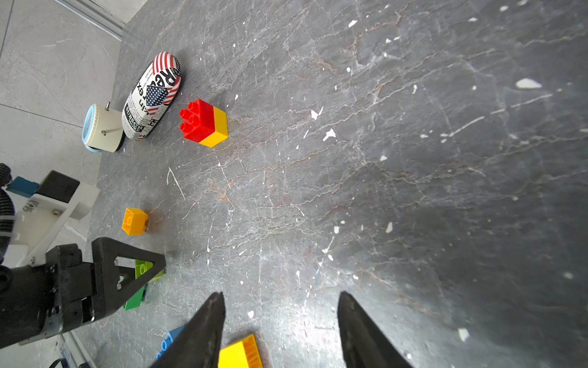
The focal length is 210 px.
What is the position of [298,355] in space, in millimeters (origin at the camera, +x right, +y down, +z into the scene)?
(12, 126, 162)

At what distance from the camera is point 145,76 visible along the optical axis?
31.2 centimetres

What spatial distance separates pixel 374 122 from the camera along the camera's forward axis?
0.15 m

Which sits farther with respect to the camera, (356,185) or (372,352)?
(356,185)

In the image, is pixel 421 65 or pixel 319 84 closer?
pixel 421 65

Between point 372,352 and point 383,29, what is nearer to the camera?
point 372,352

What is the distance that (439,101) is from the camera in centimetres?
13.3

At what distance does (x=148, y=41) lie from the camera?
0.42 m

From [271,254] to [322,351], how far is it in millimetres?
78

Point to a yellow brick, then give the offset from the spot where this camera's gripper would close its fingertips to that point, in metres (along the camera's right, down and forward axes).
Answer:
(240, 352), offset (-0.037, 0.083, 0.081)

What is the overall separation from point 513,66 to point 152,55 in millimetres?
511

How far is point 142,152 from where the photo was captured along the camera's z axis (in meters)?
0.37

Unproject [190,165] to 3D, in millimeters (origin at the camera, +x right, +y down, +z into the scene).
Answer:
(-126, -24, 281)

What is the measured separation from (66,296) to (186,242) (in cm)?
11.1

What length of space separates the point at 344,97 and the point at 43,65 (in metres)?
0.71

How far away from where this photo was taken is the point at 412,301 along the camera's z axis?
127mm

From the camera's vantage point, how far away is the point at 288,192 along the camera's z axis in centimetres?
18.7

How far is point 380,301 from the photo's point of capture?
13.6cm
